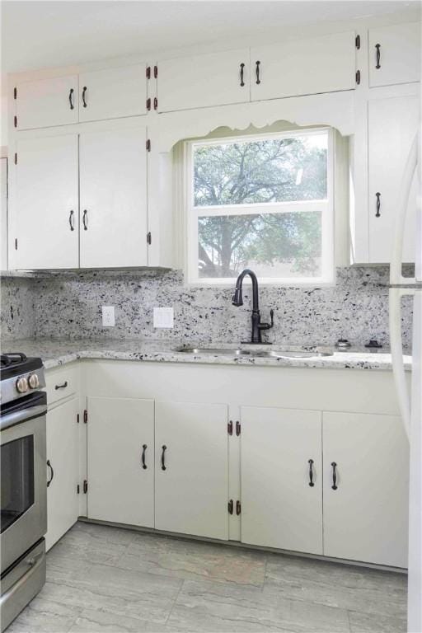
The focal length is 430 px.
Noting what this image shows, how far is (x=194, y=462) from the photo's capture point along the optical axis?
80.0 inches

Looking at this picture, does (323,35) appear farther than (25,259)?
No

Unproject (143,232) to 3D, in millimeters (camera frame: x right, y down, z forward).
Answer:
(-373, -464, 2340)

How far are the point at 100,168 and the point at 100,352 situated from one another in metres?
1.04

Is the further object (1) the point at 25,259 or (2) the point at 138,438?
(1) the point at 25,259

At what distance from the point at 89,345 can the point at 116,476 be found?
27.8 inches

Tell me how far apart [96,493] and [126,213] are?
149cm

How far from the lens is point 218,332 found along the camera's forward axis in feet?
8.28

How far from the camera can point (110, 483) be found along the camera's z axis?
216 cm

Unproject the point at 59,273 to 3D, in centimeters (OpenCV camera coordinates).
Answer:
(-100, -28, 280)

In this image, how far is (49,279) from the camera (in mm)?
2844

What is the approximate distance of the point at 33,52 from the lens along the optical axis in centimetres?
226

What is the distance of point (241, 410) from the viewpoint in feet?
6.48

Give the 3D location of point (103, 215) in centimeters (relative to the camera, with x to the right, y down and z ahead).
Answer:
(-60, -57, 239)

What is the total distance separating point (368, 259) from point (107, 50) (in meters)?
1.74

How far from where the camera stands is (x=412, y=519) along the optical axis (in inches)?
46.2

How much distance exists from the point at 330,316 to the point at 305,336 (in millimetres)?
181

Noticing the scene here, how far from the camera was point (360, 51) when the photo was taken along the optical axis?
6.57ft

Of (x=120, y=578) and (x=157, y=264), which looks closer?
(x=120, y=578)

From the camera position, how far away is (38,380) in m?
1.66

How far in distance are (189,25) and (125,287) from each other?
1.43m
